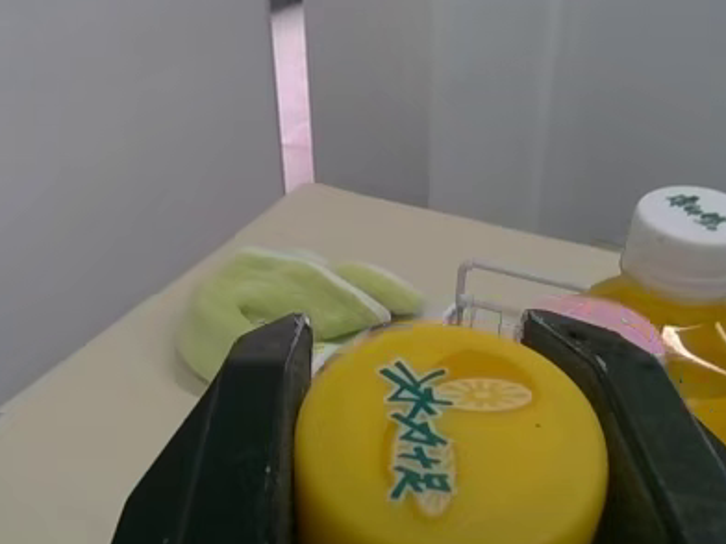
Camera distance of point 317,437?
approx. 7.1 cm
depth from camera for point 369,500
approx. 6.4 cm
What depth would a depth sensor at the camera report for the light green cloth at pixel 289,298?
approx. 59.6 cm
Distance of point 221,76 from the lens?
approx. 91.4 cm
what depth is point 491,474 at
approx. 6.6 cm
